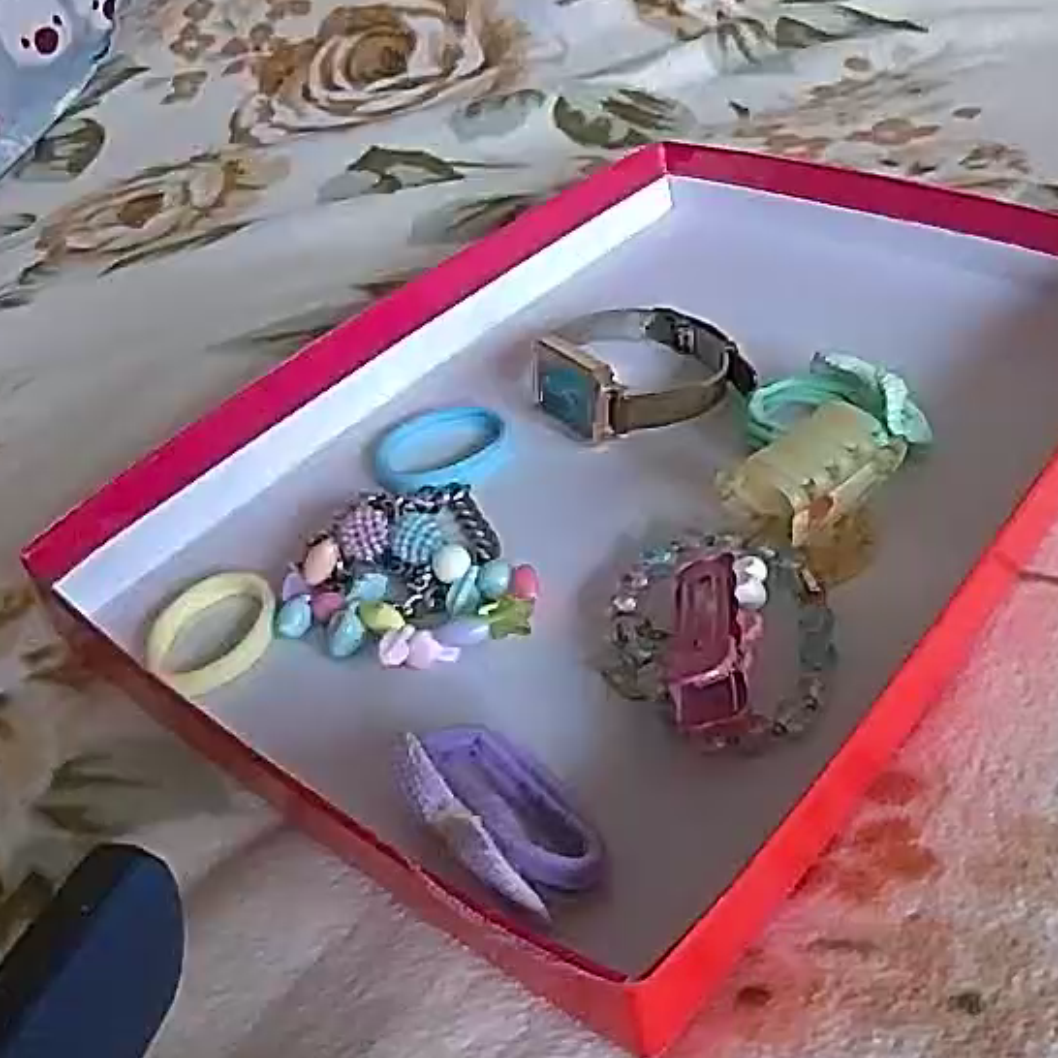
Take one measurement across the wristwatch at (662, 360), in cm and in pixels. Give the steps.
Physical span ~ 6.5 cm
Edge pixels: (534, 395), (733, 342)
Span in pixels = sqrt((733 - 534)**2 + (395 - 342)**2) = 206 px
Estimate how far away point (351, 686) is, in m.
0.277
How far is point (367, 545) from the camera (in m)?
0.299
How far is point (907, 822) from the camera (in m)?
0.223
